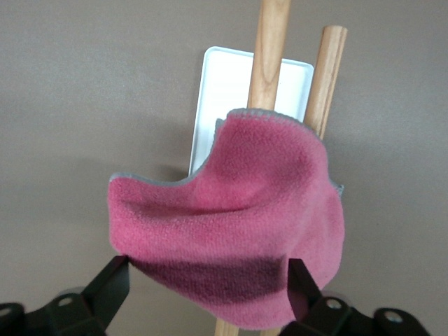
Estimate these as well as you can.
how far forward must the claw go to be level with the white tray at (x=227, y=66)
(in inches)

Roughly 4.2 inches

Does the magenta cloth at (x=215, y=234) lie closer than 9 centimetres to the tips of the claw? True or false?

True

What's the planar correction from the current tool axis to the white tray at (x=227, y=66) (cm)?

Right by 1.2 centimetres, then up by 15.2 centimetres

